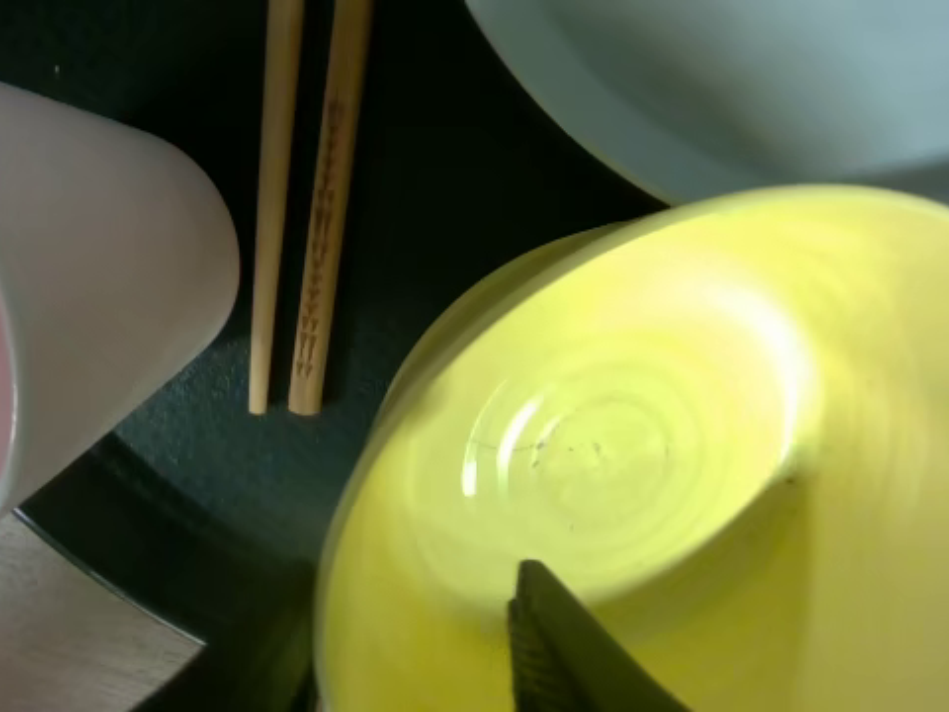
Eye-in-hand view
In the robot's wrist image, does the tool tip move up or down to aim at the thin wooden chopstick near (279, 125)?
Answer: Up, in the image.
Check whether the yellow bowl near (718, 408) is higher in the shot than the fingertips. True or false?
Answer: True.
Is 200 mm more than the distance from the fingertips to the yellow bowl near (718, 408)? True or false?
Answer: True
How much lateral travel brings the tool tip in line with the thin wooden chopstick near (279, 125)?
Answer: Close to 30 mm left.
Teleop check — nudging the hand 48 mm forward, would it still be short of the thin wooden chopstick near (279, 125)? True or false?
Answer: True
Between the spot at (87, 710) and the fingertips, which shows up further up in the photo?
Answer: In the photo, the fingertips appear further up.
